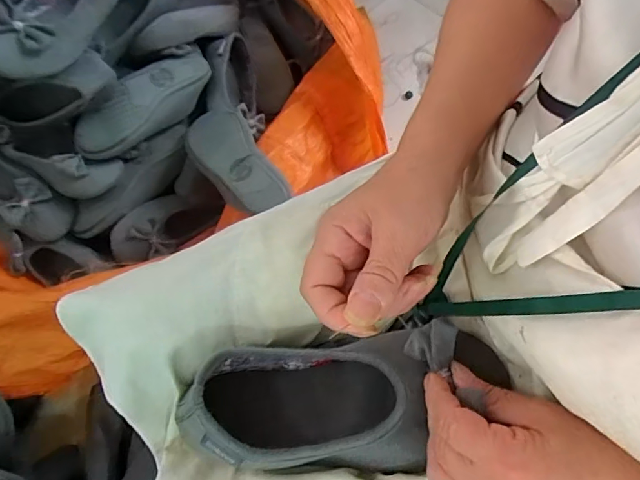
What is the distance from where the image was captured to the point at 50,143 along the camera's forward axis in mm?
733

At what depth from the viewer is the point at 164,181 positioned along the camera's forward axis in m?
0.766

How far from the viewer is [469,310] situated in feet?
0.967

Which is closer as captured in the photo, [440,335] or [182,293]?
[440,335]

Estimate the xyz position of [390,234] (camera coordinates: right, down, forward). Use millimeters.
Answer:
(39, -3, 249)

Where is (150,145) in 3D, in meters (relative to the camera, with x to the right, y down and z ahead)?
(-0.282, -0.157, 0.754)

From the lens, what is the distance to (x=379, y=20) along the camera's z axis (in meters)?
1.099

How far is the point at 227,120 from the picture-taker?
0.718 meters

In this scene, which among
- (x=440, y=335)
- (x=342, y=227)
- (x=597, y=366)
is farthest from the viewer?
(x=440, y=335)

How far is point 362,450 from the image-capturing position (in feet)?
1.023

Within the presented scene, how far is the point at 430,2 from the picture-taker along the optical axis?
3.763 ft

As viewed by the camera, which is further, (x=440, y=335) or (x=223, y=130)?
(x=223, y=130)

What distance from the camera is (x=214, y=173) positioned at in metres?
0.665

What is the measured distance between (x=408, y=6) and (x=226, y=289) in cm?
102.9

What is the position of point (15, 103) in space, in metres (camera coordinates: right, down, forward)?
(-0.445, -0.200, 0.666)

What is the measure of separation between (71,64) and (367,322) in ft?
2.001

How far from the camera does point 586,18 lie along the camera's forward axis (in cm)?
19.7

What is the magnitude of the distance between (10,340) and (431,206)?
62.5 cm

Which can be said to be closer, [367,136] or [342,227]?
[342,227]

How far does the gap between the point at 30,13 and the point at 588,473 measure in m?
0.840

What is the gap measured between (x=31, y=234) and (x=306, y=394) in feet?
1.940

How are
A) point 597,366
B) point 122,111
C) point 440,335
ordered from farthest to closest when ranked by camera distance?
point 122,111
point 440,335
point 597,366

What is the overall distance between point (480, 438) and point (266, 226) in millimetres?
225
